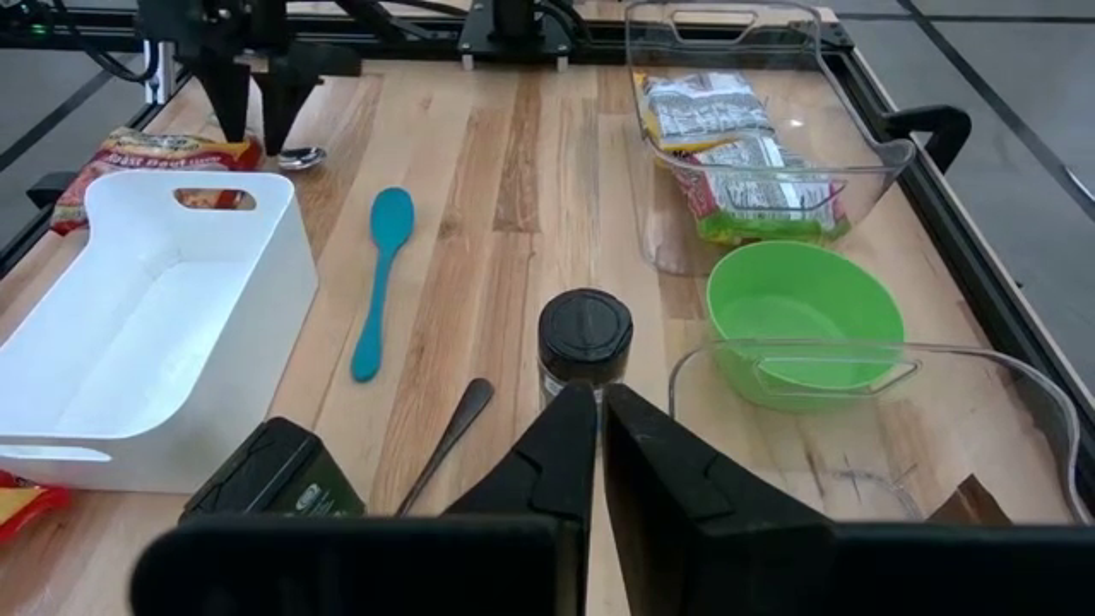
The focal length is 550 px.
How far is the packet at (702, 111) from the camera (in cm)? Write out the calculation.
Physical span ≈ 10.9 cm
Edge pixels: (643, 113), (764, 110)
Span in the image = √((764 − 643)² + (113 − 110)²) = 121 px
Depth = focal length × physical span / span in the image = 550 × 10.9 / 121 = 49.5 cm
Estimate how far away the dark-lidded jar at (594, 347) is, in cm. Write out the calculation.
Physical span ≈ 4.0 cm
Edge pixels: (539, 347), (628, 347)
Span in the image = 628 − 539 = 89 px
Depth = focal length × physical span / span in the image = 550 × 4.0 / 89 = 24.7 cm
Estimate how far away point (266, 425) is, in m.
0.249
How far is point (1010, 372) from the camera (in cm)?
36.4
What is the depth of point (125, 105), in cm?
60.9
